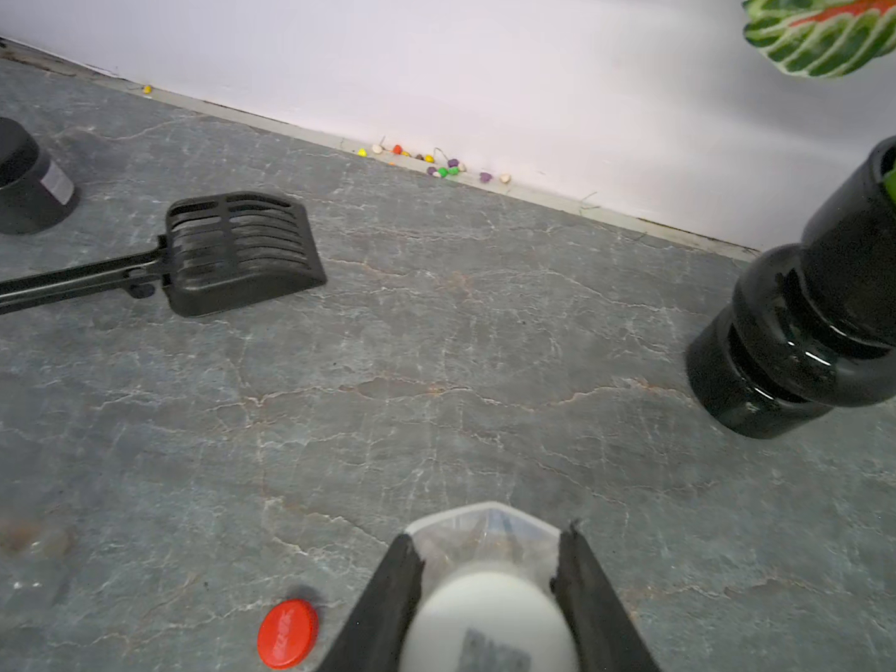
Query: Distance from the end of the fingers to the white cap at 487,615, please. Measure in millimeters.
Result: about 29mm
